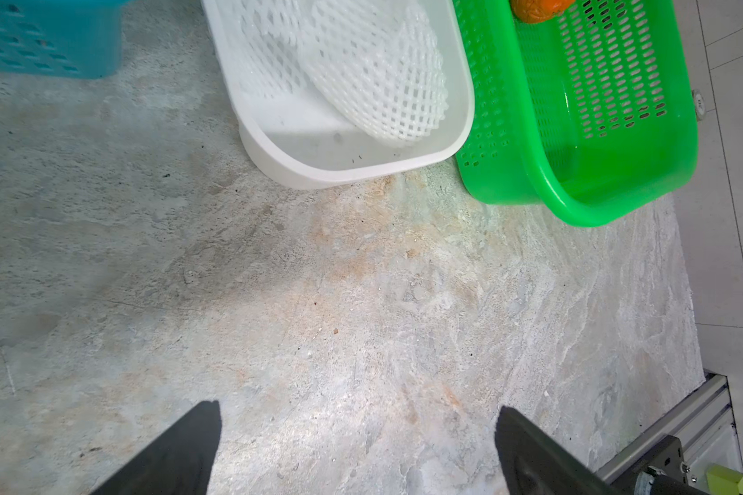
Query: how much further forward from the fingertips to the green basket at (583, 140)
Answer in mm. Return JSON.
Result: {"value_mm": 308}
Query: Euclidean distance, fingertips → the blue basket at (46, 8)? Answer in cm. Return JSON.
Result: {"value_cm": 14.6}
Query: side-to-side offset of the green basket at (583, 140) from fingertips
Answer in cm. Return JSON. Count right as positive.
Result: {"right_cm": 26.7}
